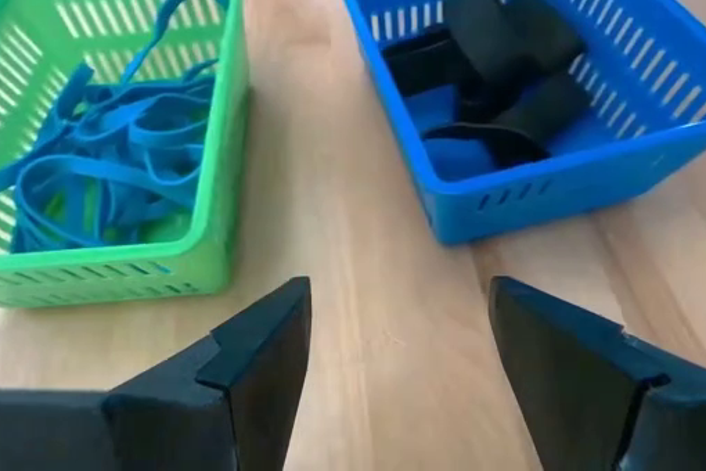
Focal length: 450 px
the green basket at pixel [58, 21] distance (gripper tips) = 8.5 in.
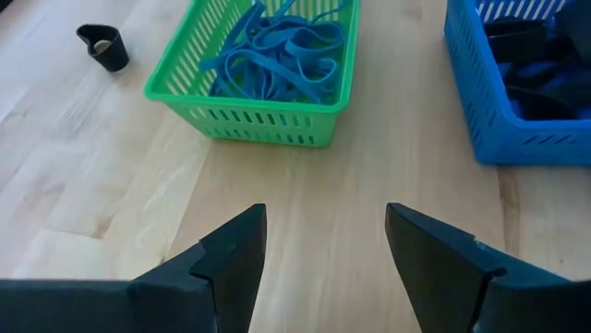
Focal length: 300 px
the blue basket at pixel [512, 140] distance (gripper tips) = 4.2 in.
